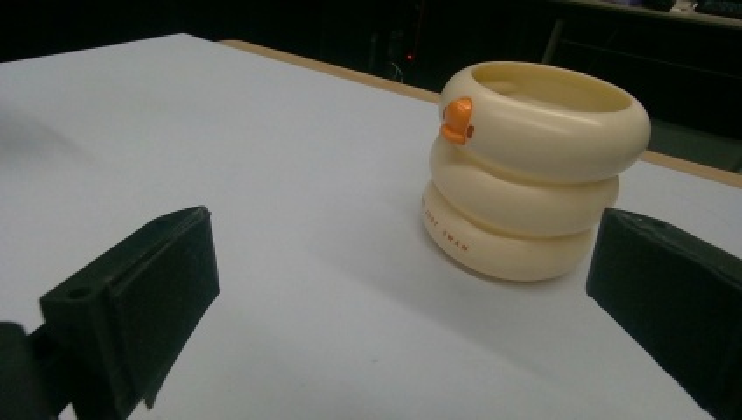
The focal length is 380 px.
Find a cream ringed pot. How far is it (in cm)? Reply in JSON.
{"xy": [534, 165], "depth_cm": 16.9}
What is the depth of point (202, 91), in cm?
41.4
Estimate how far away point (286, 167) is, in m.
0.300
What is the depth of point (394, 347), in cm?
17.6
